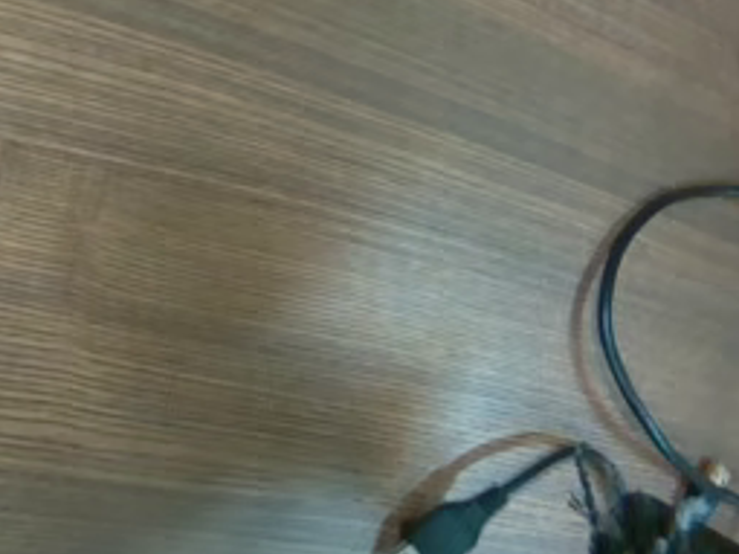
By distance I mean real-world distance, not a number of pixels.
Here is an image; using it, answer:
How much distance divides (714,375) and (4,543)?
1.147 feet

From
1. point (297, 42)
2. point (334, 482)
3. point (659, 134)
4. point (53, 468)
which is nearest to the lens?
point (53, 468)

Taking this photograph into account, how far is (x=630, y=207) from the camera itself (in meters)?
0.458

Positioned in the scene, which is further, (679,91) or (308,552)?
(679,91)

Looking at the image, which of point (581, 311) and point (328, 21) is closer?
point (328, 21)

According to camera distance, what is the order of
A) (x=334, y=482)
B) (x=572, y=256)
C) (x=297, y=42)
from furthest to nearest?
1. (x=572, y=256)
2. (x=334, y=482)
3. (x=297, y=42)

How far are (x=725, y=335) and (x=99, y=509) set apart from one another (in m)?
0.326

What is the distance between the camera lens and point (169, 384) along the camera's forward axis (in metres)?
0.325

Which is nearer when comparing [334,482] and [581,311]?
[334,482]

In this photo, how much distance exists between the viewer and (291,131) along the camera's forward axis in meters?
0.347

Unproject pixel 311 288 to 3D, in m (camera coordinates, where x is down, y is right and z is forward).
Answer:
(0.004, -0.023, 0.358)

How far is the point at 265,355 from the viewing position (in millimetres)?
348

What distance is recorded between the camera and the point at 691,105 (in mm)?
478

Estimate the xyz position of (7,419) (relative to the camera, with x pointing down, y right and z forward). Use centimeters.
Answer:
(4.7, -11.6, 29.1)

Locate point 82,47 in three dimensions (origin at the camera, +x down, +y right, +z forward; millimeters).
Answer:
(-76, -94, 296)

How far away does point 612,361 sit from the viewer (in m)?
0.456

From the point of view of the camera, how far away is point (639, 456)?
18.60 inches

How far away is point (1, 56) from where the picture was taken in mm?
280

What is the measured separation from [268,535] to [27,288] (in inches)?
5.16

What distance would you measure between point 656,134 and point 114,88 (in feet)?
0.879

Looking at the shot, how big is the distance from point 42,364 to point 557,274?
23.2 centimetres

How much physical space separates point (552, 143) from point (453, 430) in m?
0.130

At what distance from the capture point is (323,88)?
355mm
